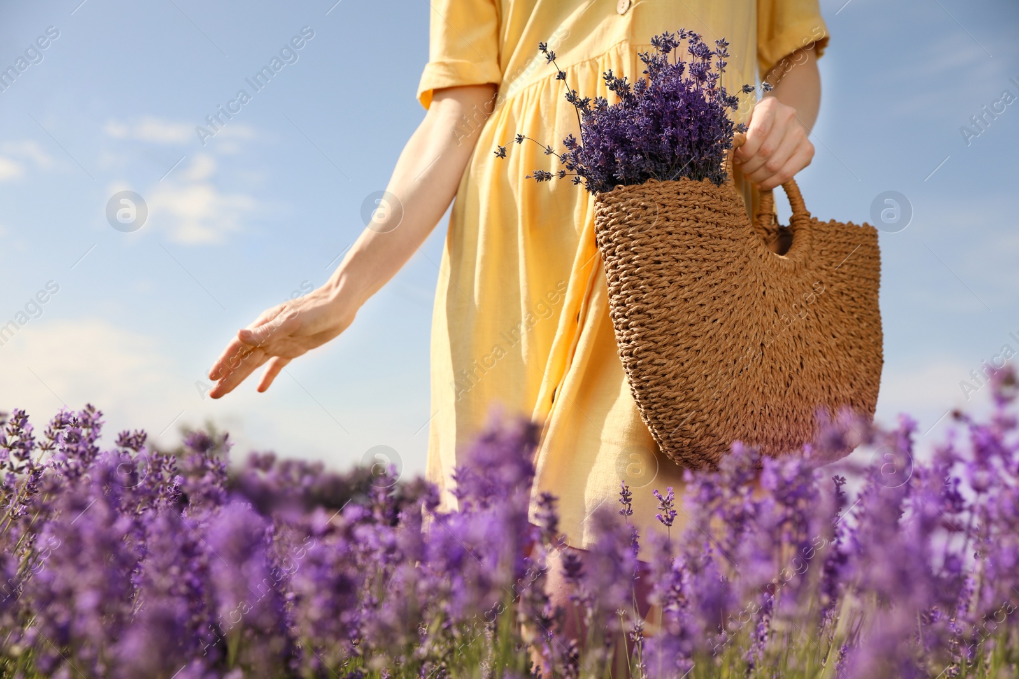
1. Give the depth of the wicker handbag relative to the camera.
81.5 centimetres
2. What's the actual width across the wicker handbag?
32.6 centimetres
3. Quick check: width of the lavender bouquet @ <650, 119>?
23.9 centimetres
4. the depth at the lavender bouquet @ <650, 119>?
78.9 centimetres
